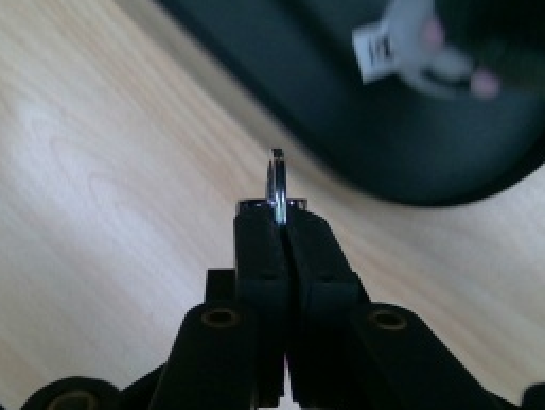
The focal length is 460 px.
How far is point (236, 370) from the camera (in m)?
0.06
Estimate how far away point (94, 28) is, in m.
0.25
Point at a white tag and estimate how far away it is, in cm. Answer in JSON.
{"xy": [372, 41], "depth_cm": 23.8}
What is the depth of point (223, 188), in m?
0.25
